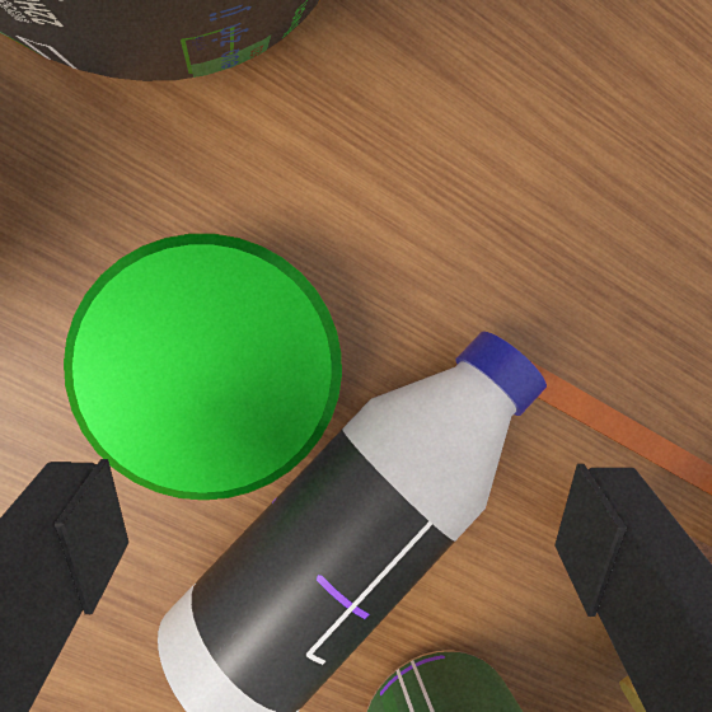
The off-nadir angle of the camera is 11°.
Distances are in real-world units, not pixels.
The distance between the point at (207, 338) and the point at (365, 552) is 8.0 centimeters.
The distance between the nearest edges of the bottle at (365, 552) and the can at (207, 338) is 0.4 centimeters.
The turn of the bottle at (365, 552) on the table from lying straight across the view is 45°.
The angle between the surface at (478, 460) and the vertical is 61°.
